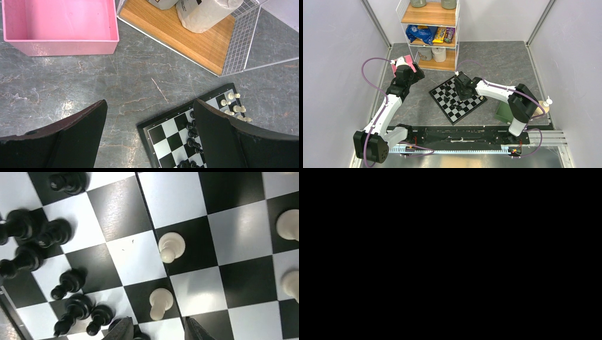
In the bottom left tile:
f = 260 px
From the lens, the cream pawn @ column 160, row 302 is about 6.6 inches away.
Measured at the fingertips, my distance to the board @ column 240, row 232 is 2.8 inches.
